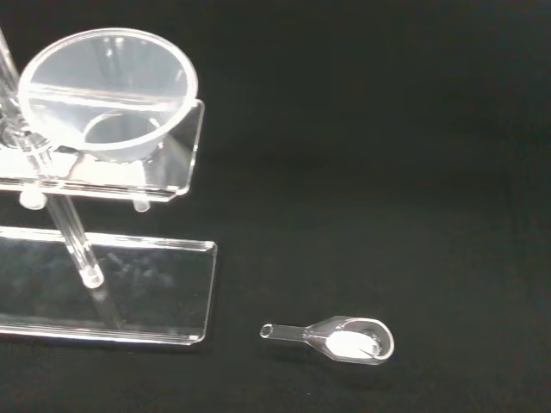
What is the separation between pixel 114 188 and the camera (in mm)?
294

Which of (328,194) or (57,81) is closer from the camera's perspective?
(57,81)

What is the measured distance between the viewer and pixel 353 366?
1.401ft

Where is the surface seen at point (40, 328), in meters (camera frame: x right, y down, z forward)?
(-0.191, 0.098, 0.428)

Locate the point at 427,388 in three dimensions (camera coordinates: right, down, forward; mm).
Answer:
(118, 144, 420)

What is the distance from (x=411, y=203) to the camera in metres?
0.534

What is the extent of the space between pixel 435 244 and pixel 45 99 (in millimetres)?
362

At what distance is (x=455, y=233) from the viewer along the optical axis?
0.514 meters

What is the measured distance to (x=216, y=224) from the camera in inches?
19.77

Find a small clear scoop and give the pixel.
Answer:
(340, 338)

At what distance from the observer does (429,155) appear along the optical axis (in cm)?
57.6

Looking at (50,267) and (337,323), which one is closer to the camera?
(337,323)

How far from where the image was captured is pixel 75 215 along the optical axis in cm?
38.0

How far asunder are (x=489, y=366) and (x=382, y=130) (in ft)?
0.904

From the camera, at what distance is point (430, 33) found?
2.336 feet

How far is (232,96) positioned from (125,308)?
28.4 centimetres

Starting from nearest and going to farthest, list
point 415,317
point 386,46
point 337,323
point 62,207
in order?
point 62,207 < point 337,323 < point 415,317 < point 386,46

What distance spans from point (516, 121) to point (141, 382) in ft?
1.626
